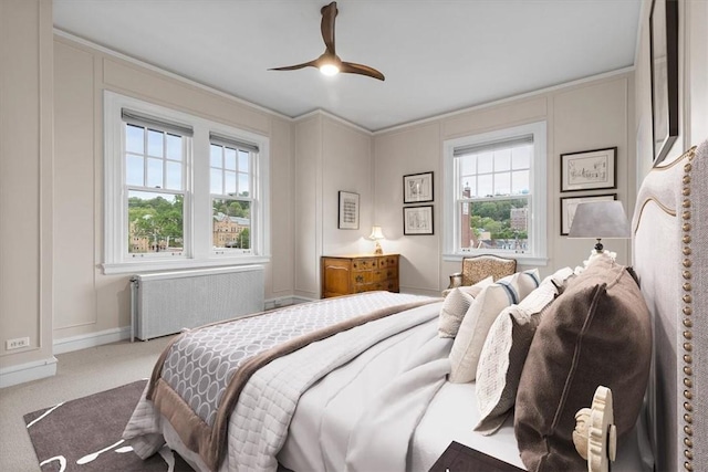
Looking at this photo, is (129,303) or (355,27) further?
(129,303)

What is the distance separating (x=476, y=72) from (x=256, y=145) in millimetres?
2884

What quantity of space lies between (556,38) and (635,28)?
607 millimetres

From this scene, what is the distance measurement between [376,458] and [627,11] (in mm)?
3717

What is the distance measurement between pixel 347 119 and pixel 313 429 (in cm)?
493

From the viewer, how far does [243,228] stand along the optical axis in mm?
4840

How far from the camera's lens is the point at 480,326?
1.28m

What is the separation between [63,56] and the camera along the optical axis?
327cm

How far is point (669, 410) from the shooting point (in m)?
0.75

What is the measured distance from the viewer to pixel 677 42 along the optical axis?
150 centimetres

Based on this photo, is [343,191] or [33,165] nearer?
[33,165]

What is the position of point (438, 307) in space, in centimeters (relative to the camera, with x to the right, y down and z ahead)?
(53, 45, 226)

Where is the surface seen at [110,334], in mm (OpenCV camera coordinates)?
(-2403, 970, 3574)

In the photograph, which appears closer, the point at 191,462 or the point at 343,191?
the point at 191,462

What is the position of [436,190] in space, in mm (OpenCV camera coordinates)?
(1200, -660, 5281)

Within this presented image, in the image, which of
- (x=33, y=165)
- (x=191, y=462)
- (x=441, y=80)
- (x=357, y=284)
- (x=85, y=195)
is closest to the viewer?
(x=191, y=462)

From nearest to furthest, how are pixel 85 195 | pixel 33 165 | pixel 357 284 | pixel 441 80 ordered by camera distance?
pixel 33 165 → pixel 85 195 → pixel 441 80 → pixel 357 284

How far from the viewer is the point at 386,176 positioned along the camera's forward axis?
587 centimetres

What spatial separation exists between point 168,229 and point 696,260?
4.40m

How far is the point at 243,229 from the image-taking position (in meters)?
4.84

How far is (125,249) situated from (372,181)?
3659 millimetres

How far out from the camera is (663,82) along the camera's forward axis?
170cm

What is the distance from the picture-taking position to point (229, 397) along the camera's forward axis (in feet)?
4.35
